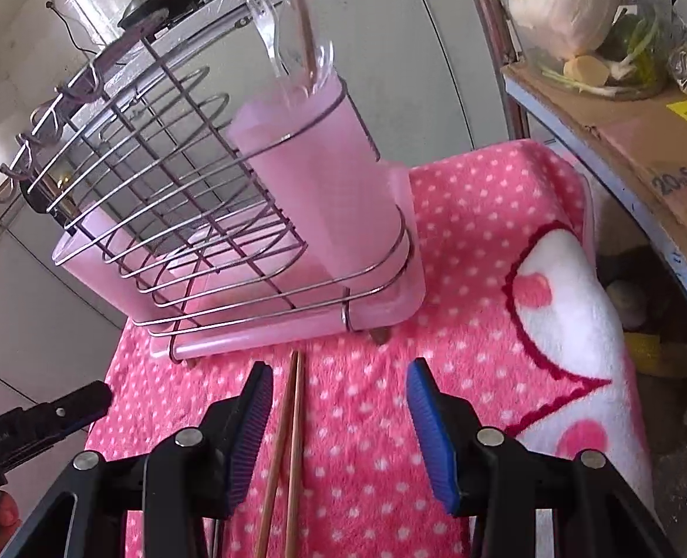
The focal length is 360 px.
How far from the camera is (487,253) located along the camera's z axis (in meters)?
0.254

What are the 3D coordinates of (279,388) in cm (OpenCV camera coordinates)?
(-4.9, 8.4, 26.5)

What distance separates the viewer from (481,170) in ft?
0.973

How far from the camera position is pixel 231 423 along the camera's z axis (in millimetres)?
87

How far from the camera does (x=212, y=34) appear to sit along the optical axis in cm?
71.2

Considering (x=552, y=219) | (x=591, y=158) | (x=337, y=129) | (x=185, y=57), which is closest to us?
(x=337, y=129)

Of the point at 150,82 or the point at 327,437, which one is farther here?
the point at 150,82

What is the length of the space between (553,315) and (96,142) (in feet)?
4.053

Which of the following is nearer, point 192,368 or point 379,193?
point 379,193

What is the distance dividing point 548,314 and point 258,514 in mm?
234

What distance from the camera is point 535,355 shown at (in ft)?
0.636

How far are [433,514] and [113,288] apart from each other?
28.7 cm

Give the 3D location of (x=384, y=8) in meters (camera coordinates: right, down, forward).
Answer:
(0.102, -0.656, 0.693)

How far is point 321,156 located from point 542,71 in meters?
0.340

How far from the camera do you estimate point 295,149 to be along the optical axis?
150 millimetres

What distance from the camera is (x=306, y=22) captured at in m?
0.128

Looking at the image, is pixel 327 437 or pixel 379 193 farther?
pixel 327 437

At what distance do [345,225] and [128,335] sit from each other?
35.2 centimetres

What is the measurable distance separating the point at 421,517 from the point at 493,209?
229 mm

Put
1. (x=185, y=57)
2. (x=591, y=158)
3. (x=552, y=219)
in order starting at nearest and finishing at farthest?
(x=552, y=219) < (x=591, y=158) < (x=185, y=57)

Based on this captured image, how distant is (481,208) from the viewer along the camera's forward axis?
0.278m

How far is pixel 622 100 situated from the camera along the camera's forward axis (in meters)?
0.250

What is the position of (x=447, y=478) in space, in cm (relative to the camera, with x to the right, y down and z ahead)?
(2.4, 4.5, 7.0)
